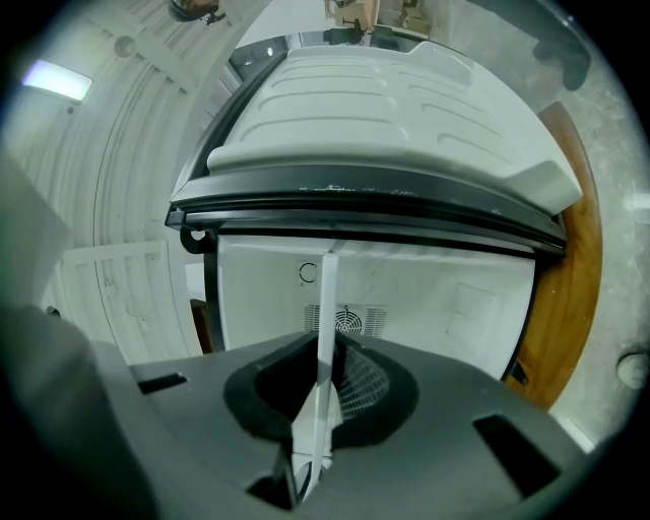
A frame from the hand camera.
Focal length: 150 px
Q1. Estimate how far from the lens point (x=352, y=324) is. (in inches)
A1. 14.1 in.

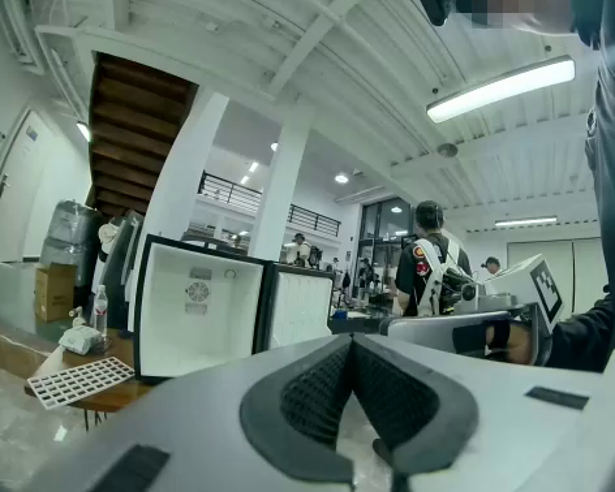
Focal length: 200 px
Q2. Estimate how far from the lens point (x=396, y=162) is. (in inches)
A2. 98.7 in.

